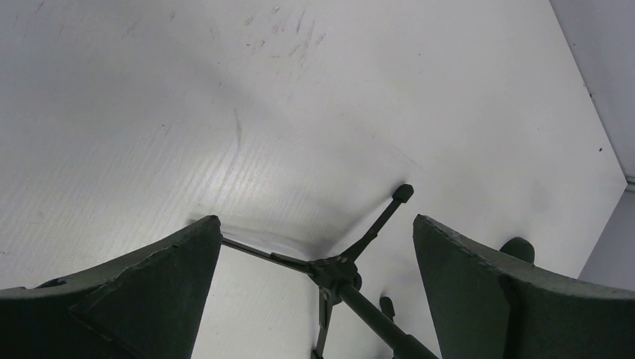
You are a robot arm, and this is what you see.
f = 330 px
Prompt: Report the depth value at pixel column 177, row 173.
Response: 220 millimetres

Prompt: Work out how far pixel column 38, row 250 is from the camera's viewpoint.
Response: 191 millimetres

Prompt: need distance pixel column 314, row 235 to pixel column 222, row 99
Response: 144 millimetres

